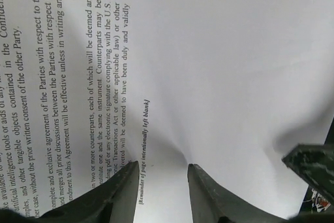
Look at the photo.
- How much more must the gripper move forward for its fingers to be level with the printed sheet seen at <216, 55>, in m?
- around 0.049 meters
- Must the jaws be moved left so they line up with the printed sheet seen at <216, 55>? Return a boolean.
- false
